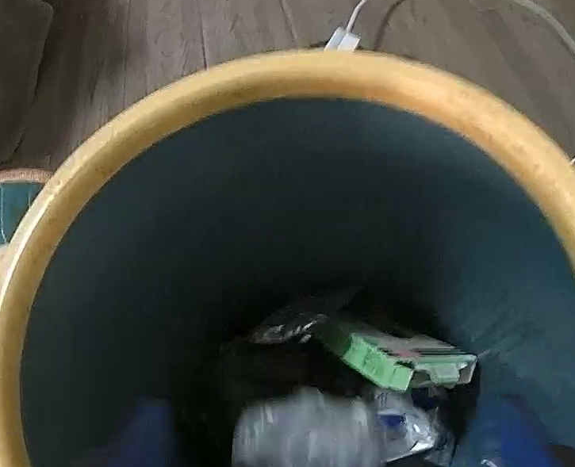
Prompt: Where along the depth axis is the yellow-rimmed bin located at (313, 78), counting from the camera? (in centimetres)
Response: 21.0

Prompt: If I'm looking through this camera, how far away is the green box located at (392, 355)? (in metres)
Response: 0.277

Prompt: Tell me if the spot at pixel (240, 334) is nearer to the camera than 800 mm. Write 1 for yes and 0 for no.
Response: 1

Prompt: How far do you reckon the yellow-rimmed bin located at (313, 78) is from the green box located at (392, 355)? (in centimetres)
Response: 16.5

